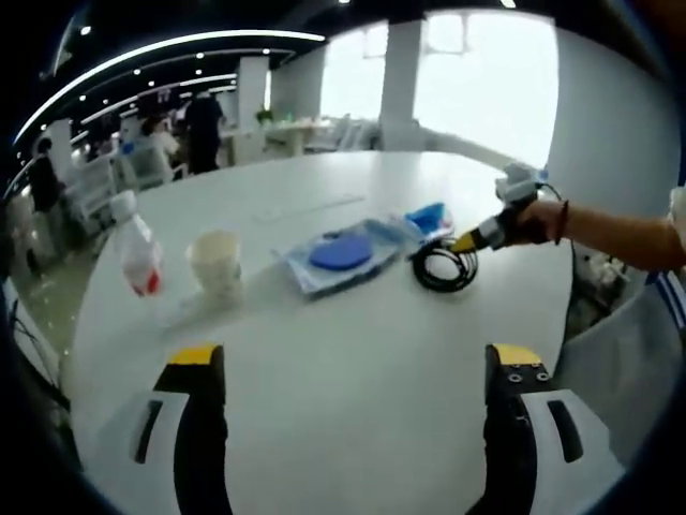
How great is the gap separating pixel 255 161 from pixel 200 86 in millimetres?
3612

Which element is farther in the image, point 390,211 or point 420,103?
point 420,103

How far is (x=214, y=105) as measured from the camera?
5.687ft

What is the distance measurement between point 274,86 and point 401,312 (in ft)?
22.402

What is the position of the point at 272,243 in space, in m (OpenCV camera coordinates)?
(-0.143, -0.015, 0.392)

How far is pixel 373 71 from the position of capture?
8.909 feet

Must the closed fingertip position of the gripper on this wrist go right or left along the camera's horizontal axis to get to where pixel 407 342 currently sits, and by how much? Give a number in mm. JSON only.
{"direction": "right", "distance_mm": 67}

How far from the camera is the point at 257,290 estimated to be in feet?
0.964

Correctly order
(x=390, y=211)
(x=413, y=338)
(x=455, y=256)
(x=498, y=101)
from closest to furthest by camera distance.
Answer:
(x=413, y=338)
(x=455, y=256)
(x=390, y=211)
(x=498, y=101)

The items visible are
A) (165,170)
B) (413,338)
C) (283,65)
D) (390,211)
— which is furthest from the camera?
(283,65)

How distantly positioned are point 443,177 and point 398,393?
0.942 m

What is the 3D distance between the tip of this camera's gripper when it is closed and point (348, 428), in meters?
0.114

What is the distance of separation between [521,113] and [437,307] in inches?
93.51

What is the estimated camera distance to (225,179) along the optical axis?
70.8 cm

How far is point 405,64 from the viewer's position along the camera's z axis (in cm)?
219.1

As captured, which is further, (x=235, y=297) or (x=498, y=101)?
(x=498, y=101)

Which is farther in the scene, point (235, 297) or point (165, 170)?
point (165, 170)

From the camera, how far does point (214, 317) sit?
245mm

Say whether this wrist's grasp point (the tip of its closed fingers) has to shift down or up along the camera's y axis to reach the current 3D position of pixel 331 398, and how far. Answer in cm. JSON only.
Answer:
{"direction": "down", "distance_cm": 9.0}

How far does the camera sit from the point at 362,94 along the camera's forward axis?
3.058m

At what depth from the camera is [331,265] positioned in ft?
1.098

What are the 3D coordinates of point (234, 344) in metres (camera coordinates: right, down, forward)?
(-0.134, 0.106, 0.218)

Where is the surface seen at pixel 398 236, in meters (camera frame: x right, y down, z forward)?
(0.081, -0.026, 0.395)

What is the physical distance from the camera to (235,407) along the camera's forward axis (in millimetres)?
158

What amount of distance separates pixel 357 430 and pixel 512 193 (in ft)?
1.226

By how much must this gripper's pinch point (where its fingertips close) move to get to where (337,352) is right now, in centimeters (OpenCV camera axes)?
(-1.4, 5.9, 10.5)

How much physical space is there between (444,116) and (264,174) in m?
2.381
